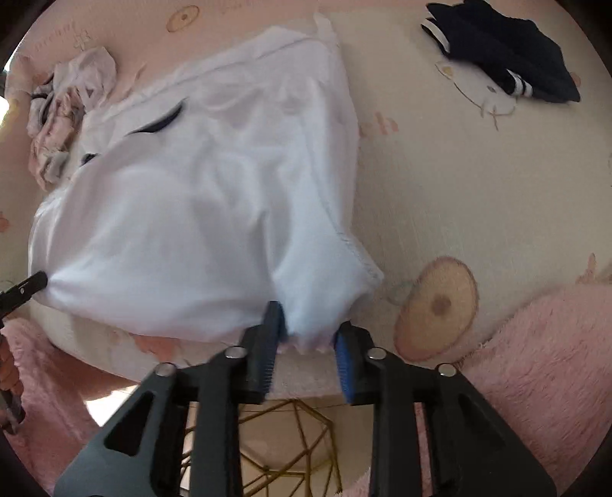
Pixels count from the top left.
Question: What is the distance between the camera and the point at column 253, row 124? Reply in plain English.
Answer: Close to 15.7 centimetres.

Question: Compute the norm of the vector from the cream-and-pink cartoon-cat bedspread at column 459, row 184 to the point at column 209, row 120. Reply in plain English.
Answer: Around 21.4 centimetres, point to point.

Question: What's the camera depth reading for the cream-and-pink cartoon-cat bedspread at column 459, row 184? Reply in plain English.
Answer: The camera is 15.7 centimetres from the cream-and-pink cartoon-cat bedspread at column 459, row 184.

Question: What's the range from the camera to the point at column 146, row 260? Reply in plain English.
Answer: That's 12.5 centimetres.

